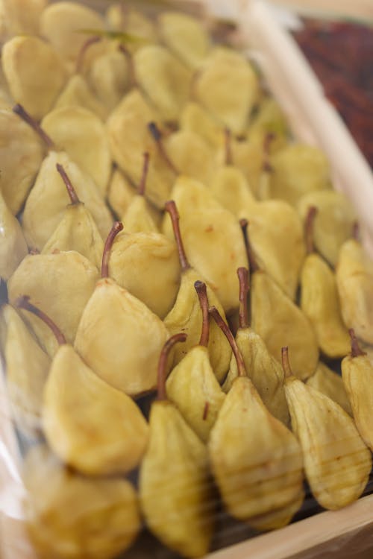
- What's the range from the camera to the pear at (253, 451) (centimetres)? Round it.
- 33 cm
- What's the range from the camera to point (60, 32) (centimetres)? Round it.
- 45 cm
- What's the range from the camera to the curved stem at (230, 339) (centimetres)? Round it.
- 35 cm
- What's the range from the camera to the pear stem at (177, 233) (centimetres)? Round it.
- 38 cm
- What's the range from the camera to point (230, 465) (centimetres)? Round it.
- 32 cm
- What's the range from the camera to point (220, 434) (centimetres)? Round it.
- 33 cm
